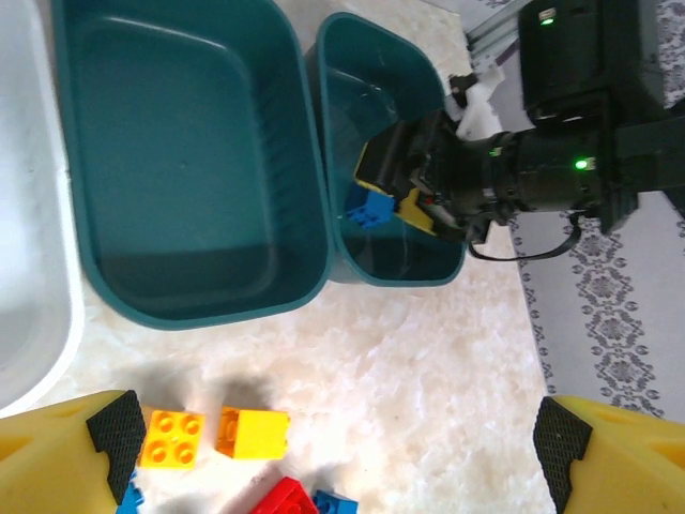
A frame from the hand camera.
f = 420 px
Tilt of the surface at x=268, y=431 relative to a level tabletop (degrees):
2
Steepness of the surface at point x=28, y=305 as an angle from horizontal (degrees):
9
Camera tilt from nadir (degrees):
40
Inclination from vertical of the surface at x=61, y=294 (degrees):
10
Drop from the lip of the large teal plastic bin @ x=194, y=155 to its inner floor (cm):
6.3
